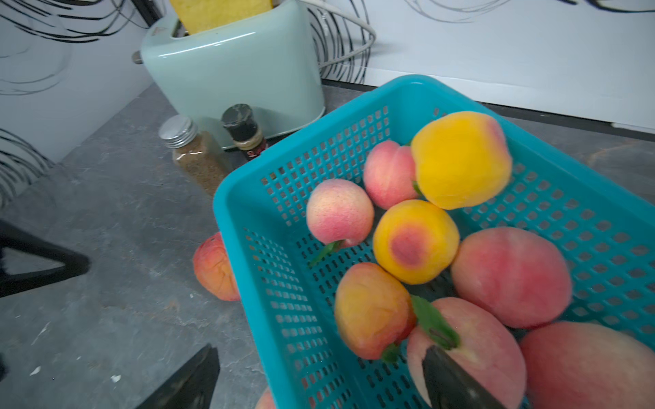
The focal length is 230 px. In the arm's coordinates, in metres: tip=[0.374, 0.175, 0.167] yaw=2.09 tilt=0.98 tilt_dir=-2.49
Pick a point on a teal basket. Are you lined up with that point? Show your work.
Teal basket: at (227, 227)
Where the gripper would land if lowered vertically: (346, 336)
Gap right in the image ≈ -0.097 m
Gap up in the image ≈ 0.078 m
Image right, in the arm's axes = (cos(yaw), sin(yaw)) = (cos(2.09), sin(2.09)) = (-0.496, 0.868)
Image up, in the arm's axes = (-sin(yaw), cos(yaw)) = (-0.868, -0.496)
Move = gap right × image right + gap up × image up = -0.097 × (-0.496, 0.868) + 0.078 × (-0.868, -0.496) = (-0.020, -0.123) m
Goal = tip + move = (0.374, 0.175) + (-0.020, -0.123) = (0.354, 0.052) m
Length of the move = √((-0.020)² + (-0.123)²) = 0.125 m
Lined up (within 0.02 m)? 0.125 ≥ 0.02, so no
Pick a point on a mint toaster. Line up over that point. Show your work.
Mint toaster: at (233, 64)
Where the gripper would land if lowered vertically: (346, 336)
Gap right in the image ≈ -0.125 m
Gap up in the image ≈ 0.283 m
Image right, in the arm's axes = (cos(yaw), sin(yaw)) = (cos(2.09), sin(2.09)) = (-0.496, 0.868)
Image up, in the arm's axes = (-sin(yaw), cos(yaw)) = (-0.868, -0.496)
Move = gap right × image right + gap up × image up = -0.125 × (-0.496, 0.868) + 0.283 × (-0.868, -0.496) = (-0.184, -0.249) m
Goal = tip + move = (0.374, 0.175) + (-0.184, -0.249) = (0.190, -0.074) m
Length of the move = √((-0.184)² + (-0.249)²) = 0.310 m
Lined up before moving (within 0.02 m)? 0.310 ≥ 0.02, so no
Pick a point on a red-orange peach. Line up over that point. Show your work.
Red-orange peach: at (214, 266)
Where the gripper would land if lowered vertically: (346, 336)
Gap right in the image ≈ -0.130 m
Gap up in the image ≈ 0.057 m
Image right, in the arm's axes = (cos(yaw), sin(yaw)) = (cos(2.09), sin(2.09)) = (-0.496, 0.868)
Image up, in the arm's axes = (-sin(yaw), cos(yaw)) = (-0.868, -0.496)
Move = gap right × image right + gap up × image up = -0.130 × (-0.496, 0.868) + 0.057 × (-0.868, -0.496) = (0.015, -0.141) m
Goal = tip + move = (0.374, 0.175) + (0.015, -0.141) = (0.389, 0.034) m
Length of the move = √(0.015² + (-0.141)²) = 0.142 m
Lined up before moving (within 0.02 m)? 0.142 ≥ 0.02, so no
